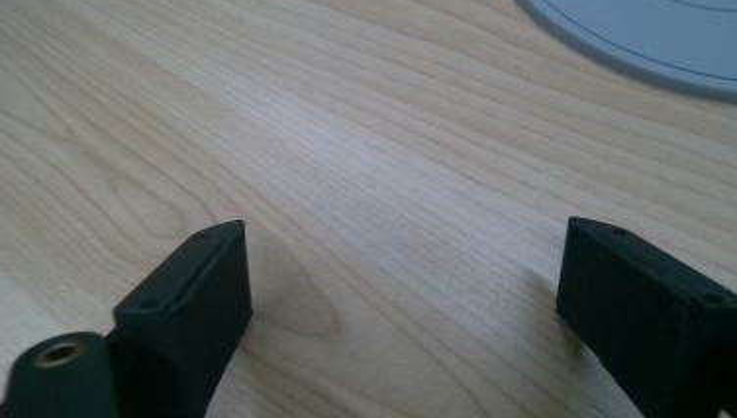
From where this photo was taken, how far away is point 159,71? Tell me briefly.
From the lens, point 159,71 is about 5.8 in away.
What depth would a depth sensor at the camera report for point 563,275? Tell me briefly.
Seen from the camera, point 563,275 lies at a depth of 3.6 in.
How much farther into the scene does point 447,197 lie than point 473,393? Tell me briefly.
Behind point 473,393, at a greater camera distance, sits point 447,197, by 1.0 in.
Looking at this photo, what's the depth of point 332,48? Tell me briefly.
Point 332,48 has a depth from the camera of 5.9 in.
